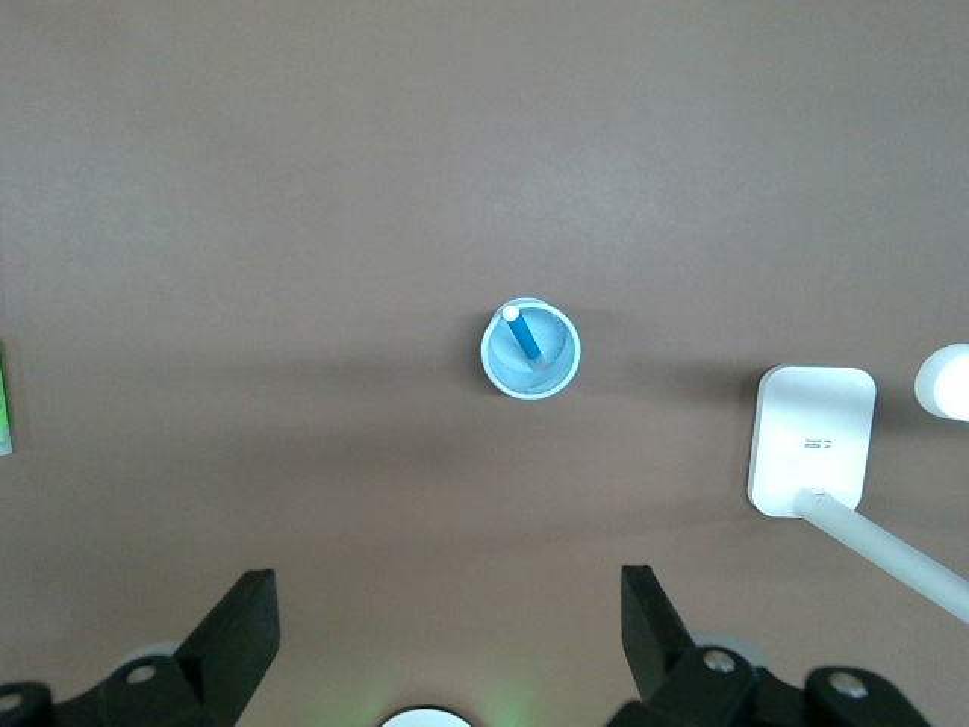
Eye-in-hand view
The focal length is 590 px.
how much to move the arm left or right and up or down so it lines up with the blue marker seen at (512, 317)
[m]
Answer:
Right: 0.038 m, then up: 0.059 m
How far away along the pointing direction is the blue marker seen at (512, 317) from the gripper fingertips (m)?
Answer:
Around 0.410 m
